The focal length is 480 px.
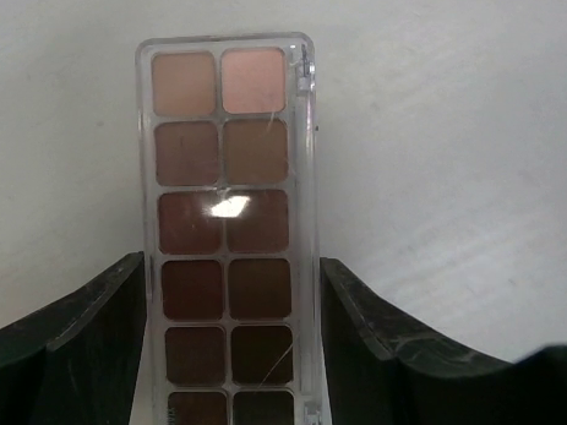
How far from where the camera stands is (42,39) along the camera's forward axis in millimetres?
162

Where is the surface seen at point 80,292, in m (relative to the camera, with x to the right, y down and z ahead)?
(-0.047, 0.018, 0.107)

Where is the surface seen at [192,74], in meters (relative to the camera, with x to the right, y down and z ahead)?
(-0.026, -0.040, 0.137)

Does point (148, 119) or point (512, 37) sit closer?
point (148, 119)

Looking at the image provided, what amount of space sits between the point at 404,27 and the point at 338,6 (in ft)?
0.075

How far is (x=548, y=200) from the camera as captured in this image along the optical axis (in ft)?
0.548

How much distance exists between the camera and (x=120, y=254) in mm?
171

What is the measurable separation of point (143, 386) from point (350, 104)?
5.04 inches

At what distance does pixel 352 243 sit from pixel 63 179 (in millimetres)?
106

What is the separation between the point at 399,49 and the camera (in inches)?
6.35

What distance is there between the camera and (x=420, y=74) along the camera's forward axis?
16.2 cm

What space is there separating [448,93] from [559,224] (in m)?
0.058

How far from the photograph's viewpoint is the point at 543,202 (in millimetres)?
167

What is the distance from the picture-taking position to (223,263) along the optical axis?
140 millimetres

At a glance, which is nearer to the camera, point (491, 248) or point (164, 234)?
point (164, 234)

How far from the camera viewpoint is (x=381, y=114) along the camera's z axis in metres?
0.164

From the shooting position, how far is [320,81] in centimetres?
16.3

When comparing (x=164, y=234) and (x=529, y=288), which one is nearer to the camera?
(x=164, y=234)

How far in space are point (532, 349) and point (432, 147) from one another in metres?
0.080

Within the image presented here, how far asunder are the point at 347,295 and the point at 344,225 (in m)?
0.061

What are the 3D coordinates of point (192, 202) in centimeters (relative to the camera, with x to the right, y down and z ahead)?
(-2.7, -0.3, 14.0)
